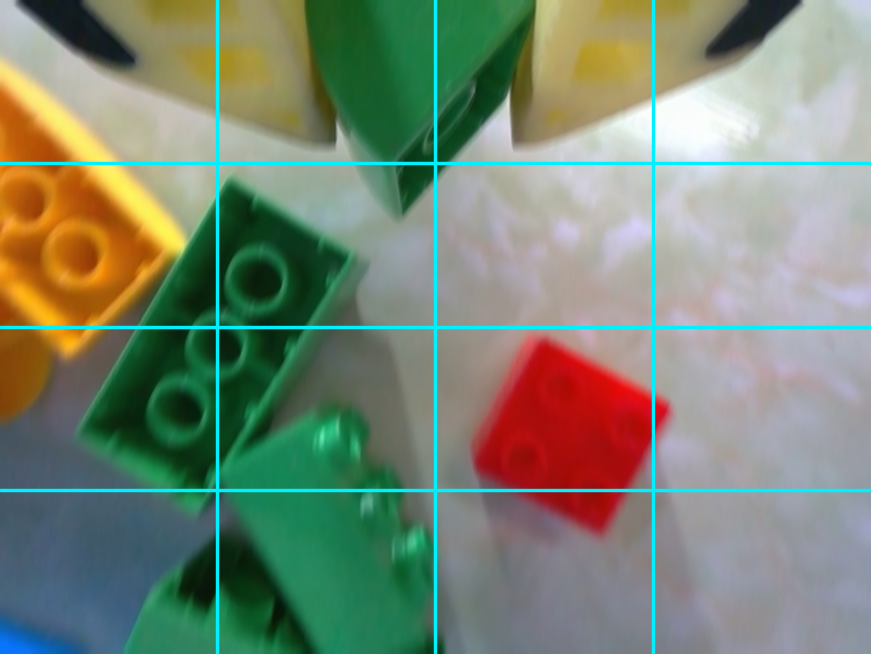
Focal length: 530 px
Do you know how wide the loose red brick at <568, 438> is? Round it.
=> 3 cm
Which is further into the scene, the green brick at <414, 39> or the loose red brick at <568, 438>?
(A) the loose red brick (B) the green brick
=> (A) the loose red brick
